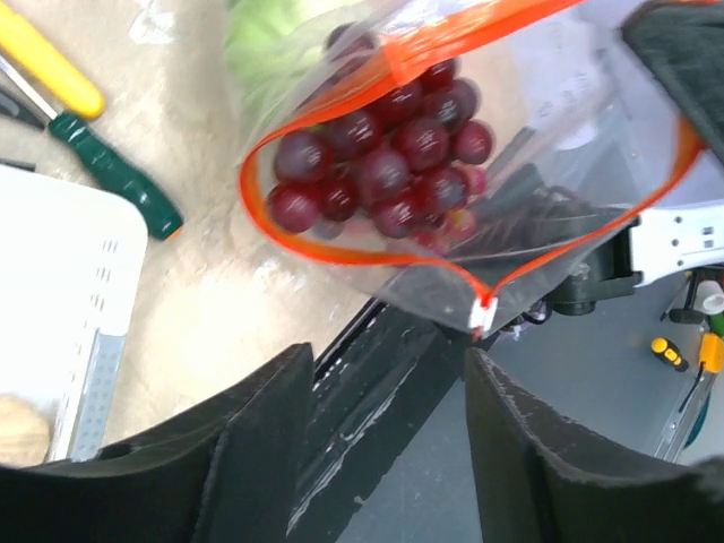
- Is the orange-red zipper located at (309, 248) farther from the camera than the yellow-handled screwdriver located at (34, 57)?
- nope
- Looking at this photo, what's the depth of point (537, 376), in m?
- Point (537, 376) sits 0.532 m from the camera.
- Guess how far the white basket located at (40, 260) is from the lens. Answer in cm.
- From the viewpoint of this photo, the white basket located at (40, 260) is 29.8 cm away.
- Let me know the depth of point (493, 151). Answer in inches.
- Point (493, 151) appears at a camera distance of 8.4 in.
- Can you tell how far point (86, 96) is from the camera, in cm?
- Point (86, 96) appears at a camera distance of 29.5 cm.
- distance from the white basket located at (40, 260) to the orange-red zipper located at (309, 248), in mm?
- Between the white basket located at (40, 260) and the orange-red zipper located at (309, 248), the distance is 177 mm.
